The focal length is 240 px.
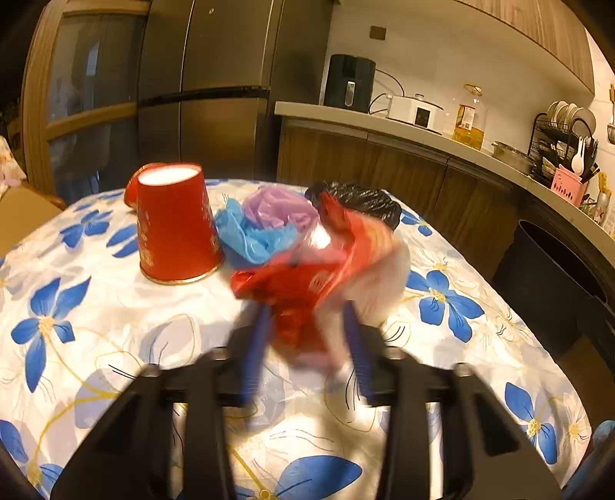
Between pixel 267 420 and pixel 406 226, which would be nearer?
pixel 267 420

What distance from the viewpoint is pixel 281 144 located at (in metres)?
0.821

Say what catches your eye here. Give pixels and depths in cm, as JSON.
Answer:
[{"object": "red-and-white wrapper", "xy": [323, 269], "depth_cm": 11.3}]

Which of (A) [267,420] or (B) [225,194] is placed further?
(B) [225,194]

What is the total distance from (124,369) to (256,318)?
0.099 metres

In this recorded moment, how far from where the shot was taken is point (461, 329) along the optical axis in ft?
0.554

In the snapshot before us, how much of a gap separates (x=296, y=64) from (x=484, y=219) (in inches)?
37.65

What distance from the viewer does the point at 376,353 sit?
8.0cm

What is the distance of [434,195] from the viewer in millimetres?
735

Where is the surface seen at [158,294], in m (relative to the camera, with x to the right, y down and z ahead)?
(-0.114, 0.033, 0.157)

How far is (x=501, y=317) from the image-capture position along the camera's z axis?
0.629 feet

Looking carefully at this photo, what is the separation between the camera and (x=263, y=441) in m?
0.092

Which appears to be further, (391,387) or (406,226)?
(406,226)

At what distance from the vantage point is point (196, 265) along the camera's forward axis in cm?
17.3

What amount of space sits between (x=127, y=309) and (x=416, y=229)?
0.393 m

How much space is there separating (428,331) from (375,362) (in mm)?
117

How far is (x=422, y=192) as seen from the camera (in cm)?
74.7

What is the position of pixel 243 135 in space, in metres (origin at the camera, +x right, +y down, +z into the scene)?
(-0.208, -0.387, 0.711)
